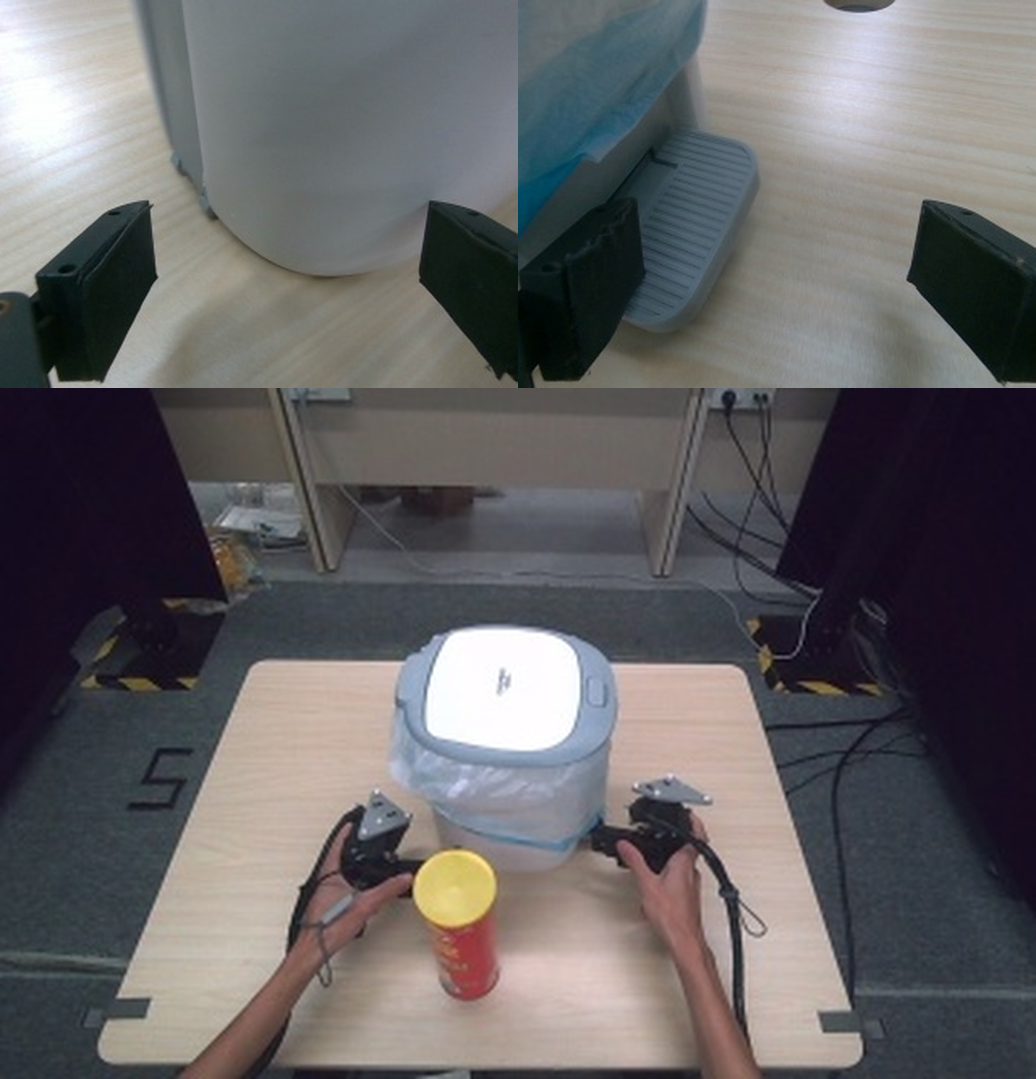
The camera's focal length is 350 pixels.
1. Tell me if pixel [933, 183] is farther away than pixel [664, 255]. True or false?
true
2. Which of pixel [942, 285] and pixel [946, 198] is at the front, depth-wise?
pixel [942, 285]
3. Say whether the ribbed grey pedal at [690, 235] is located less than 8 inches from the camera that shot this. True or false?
true
